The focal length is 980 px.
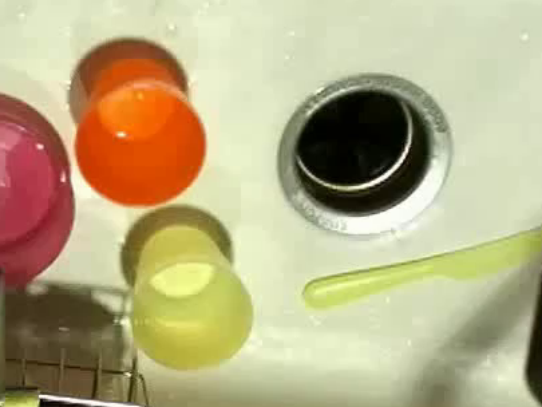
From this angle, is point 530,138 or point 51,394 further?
point 530,138

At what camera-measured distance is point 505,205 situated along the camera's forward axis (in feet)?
2.304

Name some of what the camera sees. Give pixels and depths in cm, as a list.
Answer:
- yellow utensil (432, 269): 71.5 cm
- orange cup (139, 141): 57.6 cm
- drain (364, 154): 69.4 cm
- yellow cup (193, 305): 61.2 cm

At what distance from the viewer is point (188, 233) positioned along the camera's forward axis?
657mm

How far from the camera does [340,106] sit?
0.671 m

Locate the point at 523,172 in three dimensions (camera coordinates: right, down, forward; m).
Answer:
(0.162, -0.021, 0.693)

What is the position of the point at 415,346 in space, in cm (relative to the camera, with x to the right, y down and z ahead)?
(9.9, 10.2, 73.8)

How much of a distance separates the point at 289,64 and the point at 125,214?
14.7cm

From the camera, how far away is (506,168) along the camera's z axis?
2.266 ft

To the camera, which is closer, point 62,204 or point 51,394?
point 51,394

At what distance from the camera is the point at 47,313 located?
2.224 ft

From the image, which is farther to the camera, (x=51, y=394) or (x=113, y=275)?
(x=113, y=275)

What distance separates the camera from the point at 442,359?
74.4cm

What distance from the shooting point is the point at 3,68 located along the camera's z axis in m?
0.613

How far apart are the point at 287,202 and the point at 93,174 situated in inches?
6.21

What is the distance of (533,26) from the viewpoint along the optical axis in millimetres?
650

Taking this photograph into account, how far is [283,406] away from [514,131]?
25.2 centimetres

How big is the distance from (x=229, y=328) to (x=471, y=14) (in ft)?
0.804
